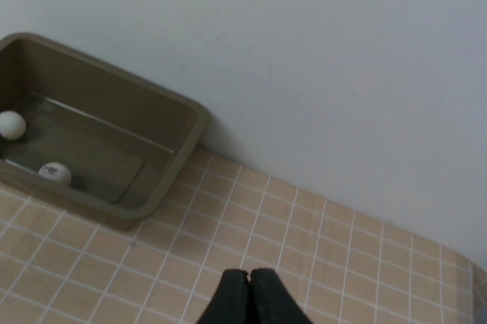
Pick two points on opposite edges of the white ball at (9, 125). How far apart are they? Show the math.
Physical span ≈ 3.8 cm
Edges: (4, 137), (15, 112)
Span in the image = √((15 − 4)² + (137 − 112)²) = 27 px
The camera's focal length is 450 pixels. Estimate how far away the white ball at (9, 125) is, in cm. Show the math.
Distance from the camera = focal length × physical span ÷ span in the image = 450 × 3.8 ÷ 27 = 63.3 cm
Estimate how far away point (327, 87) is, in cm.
56.2
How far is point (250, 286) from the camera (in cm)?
10.4
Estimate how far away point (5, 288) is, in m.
0.508
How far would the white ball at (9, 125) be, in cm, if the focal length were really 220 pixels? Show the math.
Distance from the camera = focal length × physical span ÷ span in the image = 220 × 3.8 ÷ 27 = 31.0 cm
